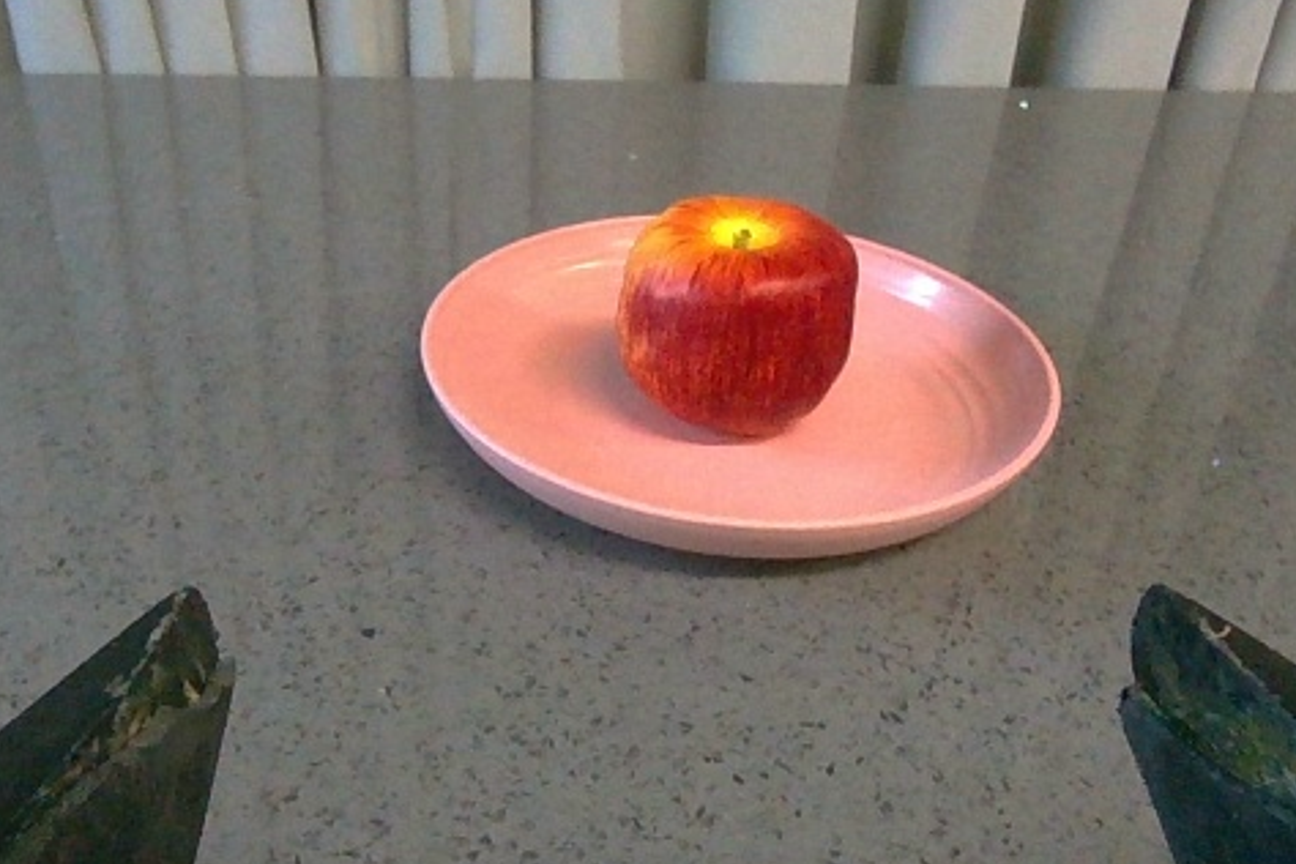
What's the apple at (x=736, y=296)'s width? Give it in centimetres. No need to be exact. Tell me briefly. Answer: Side to side, the width of the apple at (x=736, y=296) is about 7 centimetres.
